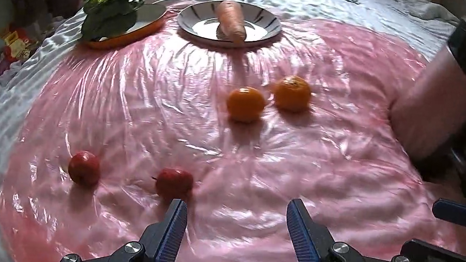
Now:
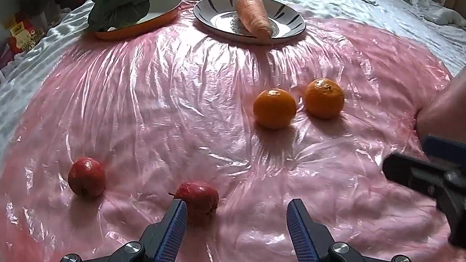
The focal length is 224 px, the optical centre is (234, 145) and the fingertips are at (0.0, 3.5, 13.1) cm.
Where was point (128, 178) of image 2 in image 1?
[119, 167]
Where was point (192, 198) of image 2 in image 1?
[170, 180]
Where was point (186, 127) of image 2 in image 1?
[168, 123]
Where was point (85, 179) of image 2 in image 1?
[82, 169]
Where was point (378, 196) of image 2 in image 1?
[342, 178]
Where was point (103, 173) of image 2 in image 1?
[98, 163]
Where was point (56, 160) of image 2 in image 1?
[57, 155]
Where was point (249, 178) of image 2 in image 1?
[221, 164]
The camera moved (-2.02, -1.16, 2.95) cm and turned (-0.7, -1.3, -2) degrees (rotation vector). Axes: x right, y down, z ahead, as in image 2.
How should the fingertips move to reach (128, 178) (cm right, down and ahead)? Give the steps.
In image 1: (119, 167)
Lens distortion: large, but it mostly cancels out here
With the camera's turn undone = (119, 167) rotated by (0.7, 1.3, 2) degrees = (125, 160)
Parallax in y = 160 - 178 = -18 px
Pixels from centre = 160 - 145 = 15 px
Depth = (focal length * move down - pixels from centre * move ahead) / parallax = (224 * (-1.16) - 15 * 2.95) / (-18) = (-259.84 - 44.25) / (-18) = -304.09 / (-18) = 16.9 cm
Right of the camera ≈ -8.8 cm
Down from the camera ≈ 2.7 cm
From the fingertips = (right, down, depth) - fingertips = (-8.8, 2.7, 16.9) - (0.0, 3.5, 13.1) = (-8.8, -0.8, 3.8) cm
Between the fingers? no
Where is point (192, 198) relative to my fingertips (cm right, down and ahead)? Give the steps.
In image 1: (170, 180)
Lens distortion: small
With the camera's turn undone = (170, 180) rotated by (0.7, 1.3, 2) degrees = (174, 175)
Parallax in y = 175 - 198 = -23 px
Pixels from centre = 175 - 145 = 30 px
Depth = (focal length * move down - pixels from centre * move ahead) / parallax = (224 * (-1.16) - 30 * 2.95) / (-23) = (-259.84 - 88.5) / (-23) = -348.34 / (-23) = 15.1 cm
Right of the camera ≈ -3.0 cm
Down from the camera ≈ 3.7 cm
From the fingertips = (right, down, depth) - fingertips = (-3.0, 3.7, 15.1) - (0.0, 3.5, 13.1) = (-3.0, 0.2, 2.0) cm
Between the fingers? no
